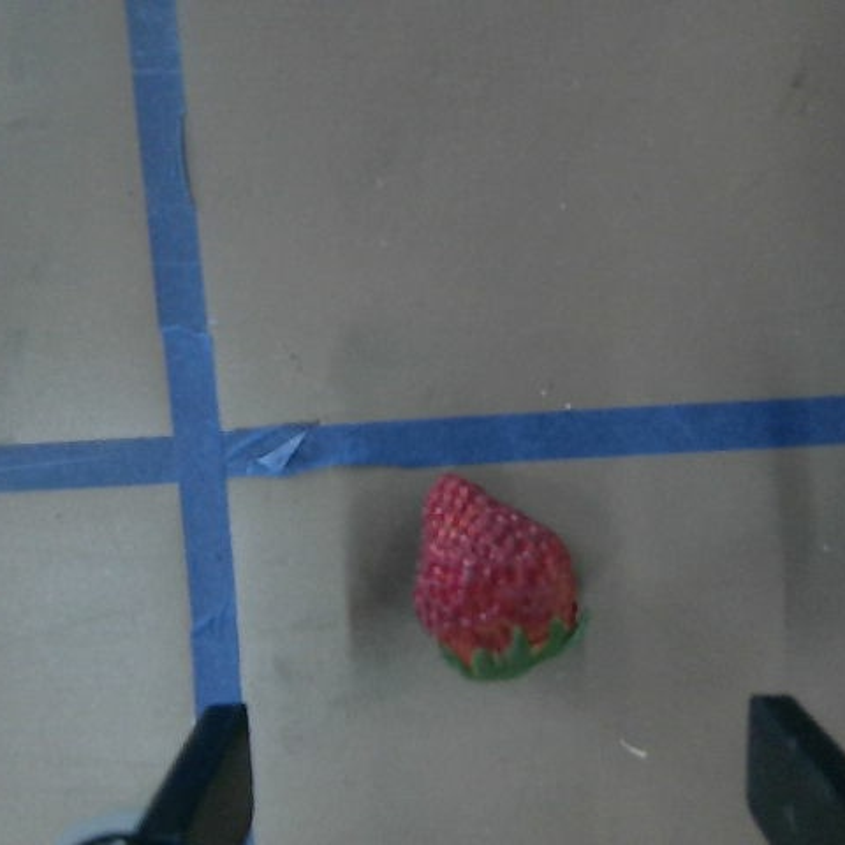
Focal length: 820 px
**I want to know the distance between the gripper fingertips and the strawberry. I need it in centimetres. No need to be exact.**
about 3 cm

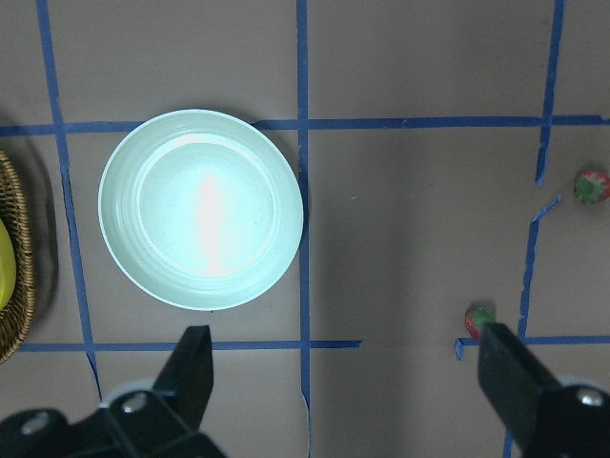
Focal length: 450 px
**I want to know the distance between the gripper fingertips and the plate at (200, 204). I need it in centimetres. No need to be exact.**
about 32 cm

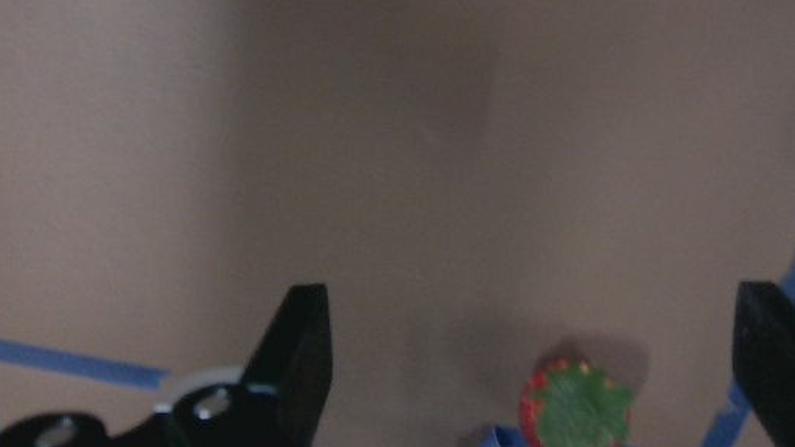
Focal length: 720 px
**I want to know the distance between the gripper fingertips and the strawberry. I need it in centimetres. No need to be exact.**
about 6 cm

